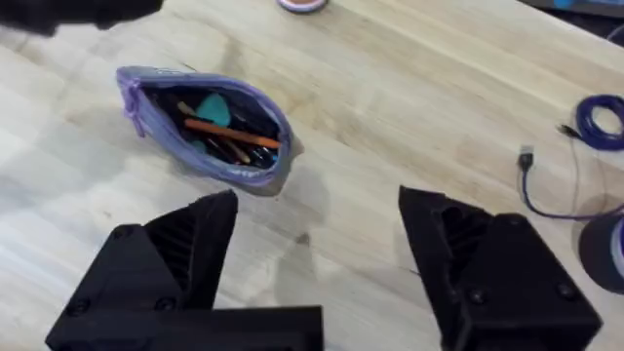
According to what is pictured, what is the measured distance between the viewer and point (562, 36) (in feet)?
1.658

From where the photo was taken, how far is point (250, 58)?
1.581 ft

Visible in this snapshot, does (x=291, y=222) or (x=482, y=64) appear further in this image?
(x=482, y=64)

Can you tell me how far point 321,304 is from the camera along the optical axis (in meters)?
0.410

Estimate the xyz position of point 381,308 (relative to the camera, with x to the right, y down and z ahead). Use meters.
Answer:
(0.075, 0.159, 0.410)

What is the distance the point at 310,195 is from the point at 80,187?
0.280m

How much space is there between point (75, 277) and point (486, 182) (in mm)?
504

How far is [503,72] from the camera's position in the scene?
489mm

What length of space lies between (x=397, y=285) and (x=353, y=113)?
0.220m

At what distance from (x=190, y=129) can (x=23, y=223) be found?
0.749 feet

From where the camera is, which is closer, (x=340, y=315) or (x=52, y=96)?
(x=340, y=315)

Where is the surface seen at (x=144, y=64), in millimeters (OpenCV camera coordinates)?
(-229, -141, 475)

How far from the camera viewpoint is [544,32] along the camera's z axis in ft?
1.659

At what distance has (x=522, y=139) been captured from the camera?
0.466 metres

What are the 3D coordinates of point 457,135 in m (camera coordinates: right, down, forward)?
(0.184, -0.046, 0.464)

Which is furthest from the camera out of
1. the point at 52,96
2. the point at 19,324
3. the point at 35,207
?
the point at 52,96

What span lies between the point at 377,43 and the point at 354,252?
285 millimetres

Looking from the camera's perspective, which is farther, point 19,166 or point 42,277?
point 19,166

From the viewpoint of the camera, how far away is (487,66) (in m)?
0.490

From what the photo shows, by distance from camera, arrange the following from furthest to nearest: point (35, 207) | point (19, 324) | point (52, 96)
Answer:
1. point (52, 96)
2. point (35, 207)
3. point (19, 324)

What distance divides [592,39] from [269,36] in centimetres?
45.6

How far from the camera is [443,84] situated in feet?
1.579

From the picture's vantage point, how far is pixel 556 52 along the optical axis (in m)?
0.499
